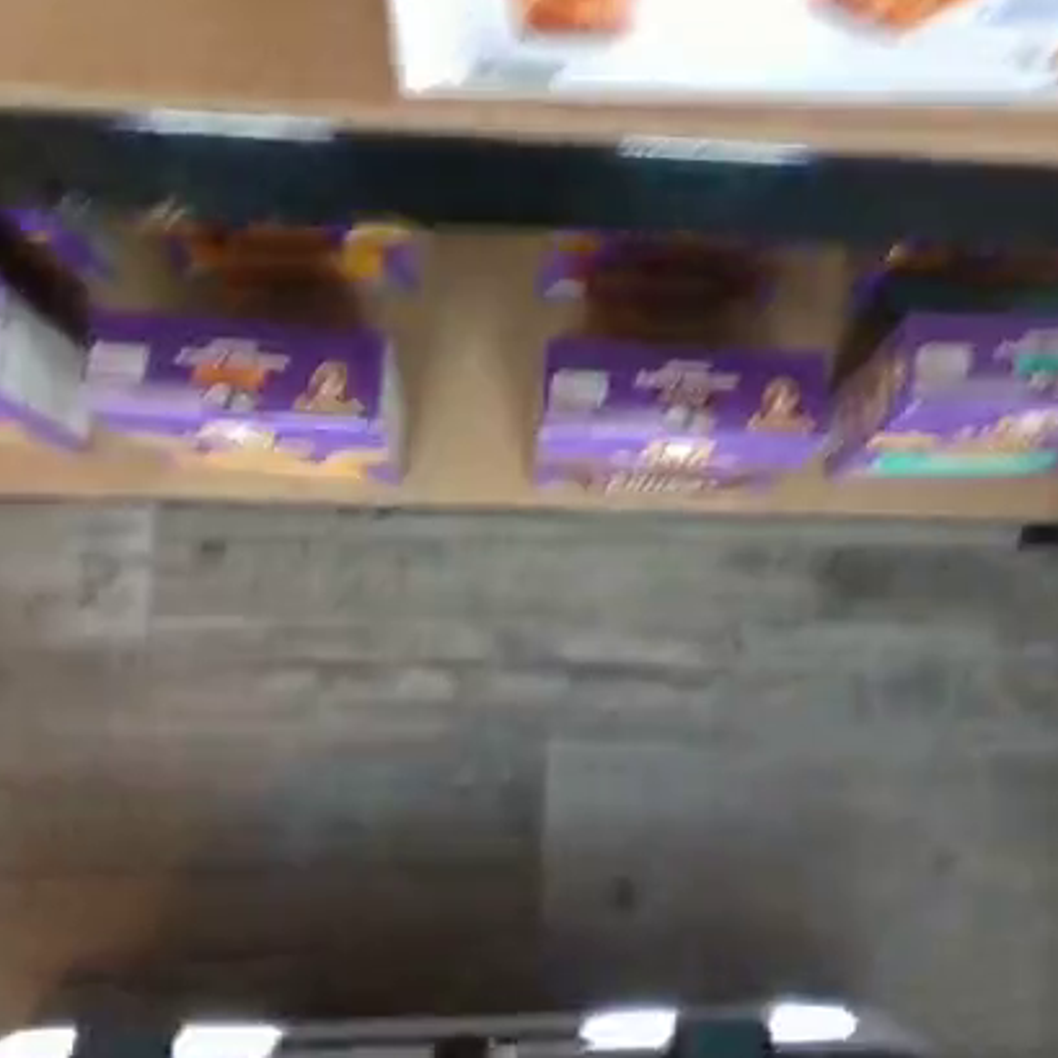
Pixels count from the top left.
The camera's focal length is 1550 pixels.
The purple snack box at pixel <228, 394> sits 72.9 cm from the camera.
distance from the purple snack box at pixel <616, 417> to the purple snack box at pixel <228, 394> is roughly 18.2 cm
